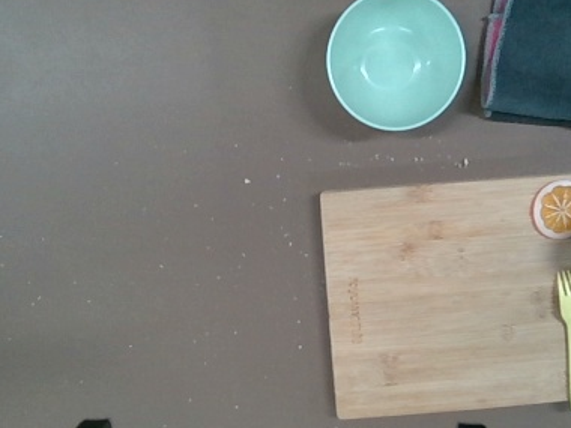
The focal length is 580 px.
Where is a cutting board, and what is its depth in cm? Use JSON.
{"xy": [442, 299], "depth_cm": 57.9}
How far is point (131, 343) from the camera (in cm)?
59.8
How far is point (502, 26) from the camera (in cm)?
53.3
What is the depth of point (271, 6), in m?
0.541
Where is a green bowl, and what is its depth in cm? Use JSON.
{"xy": [395, 44], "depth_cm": 53.4}
